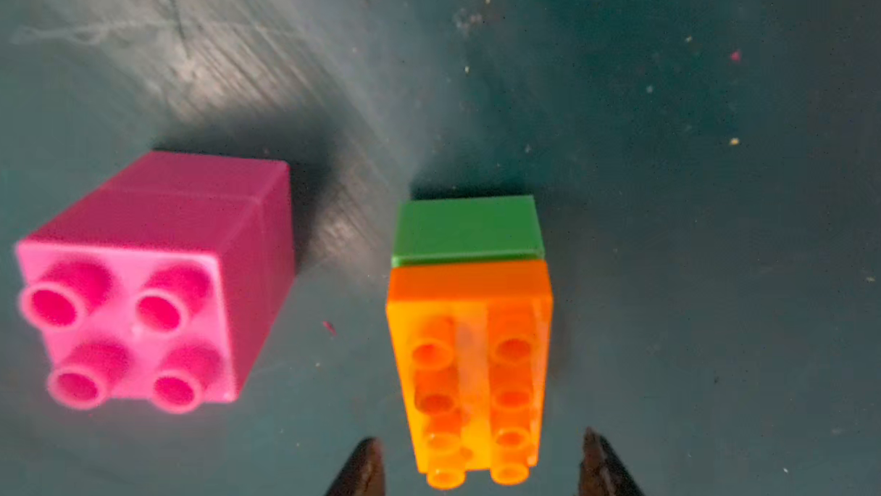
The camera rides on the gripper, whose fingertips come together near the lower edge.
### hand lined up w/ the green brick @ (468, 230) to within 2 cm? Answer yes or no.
No.

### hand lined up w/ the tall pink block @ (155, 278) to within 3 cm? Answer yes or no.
No.

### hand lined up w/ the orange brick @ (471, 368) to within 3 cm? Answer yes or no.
Yes.

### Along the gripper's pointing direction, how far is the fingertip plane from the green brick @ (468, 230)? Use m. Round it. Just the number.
0.03

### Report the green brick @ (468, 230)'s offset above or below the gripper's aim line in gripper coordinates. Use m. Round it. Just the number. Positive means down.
-0.03

